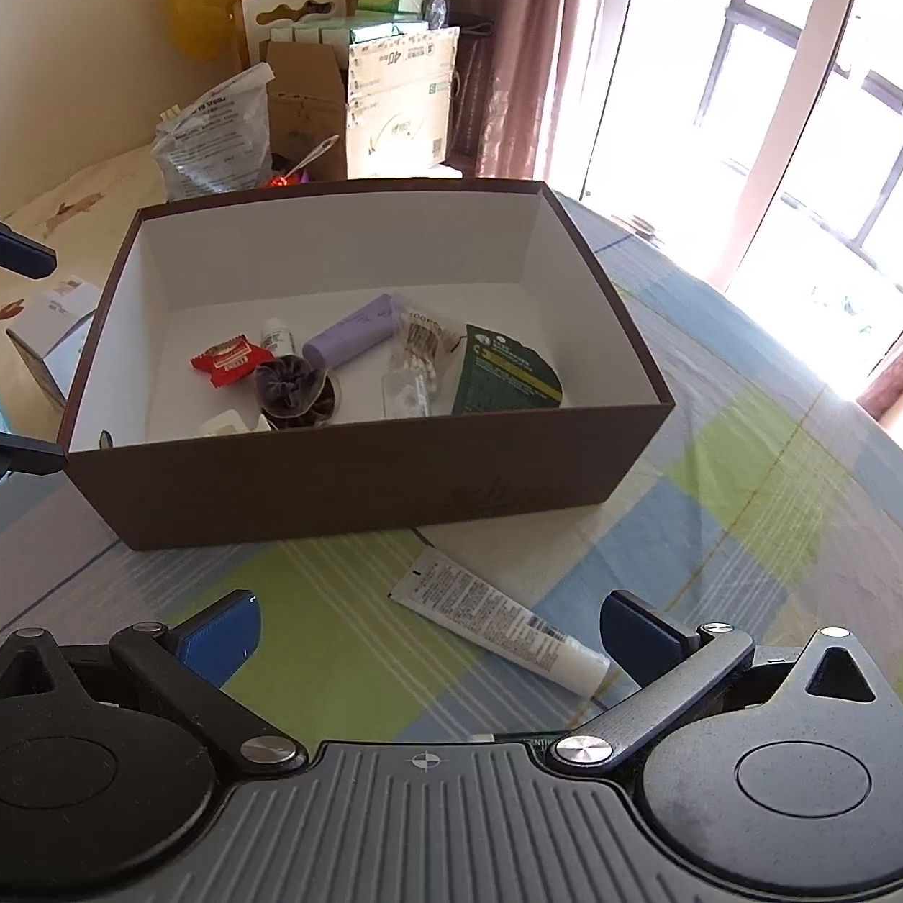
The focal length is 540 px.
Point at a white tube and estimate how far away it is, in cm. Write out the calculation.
Pixel: (436, 589)
Edges: (489, 650), (515, 601)
Span in the image = sqrt((515 - 489)**2 + (650 - 601)**2) = 55 px
Real span ~ 3.4 cm
Distance from the camera = focal length * real span / span in the image = 540 * 3.4 / 55 = 33.4 cm
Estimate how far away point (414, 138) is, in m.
1.146
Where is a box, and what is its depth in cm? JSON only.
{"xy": [484, 251], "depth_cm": 46.1}
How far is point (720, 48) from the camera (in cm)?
180.4
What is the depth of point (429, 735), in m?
0.286
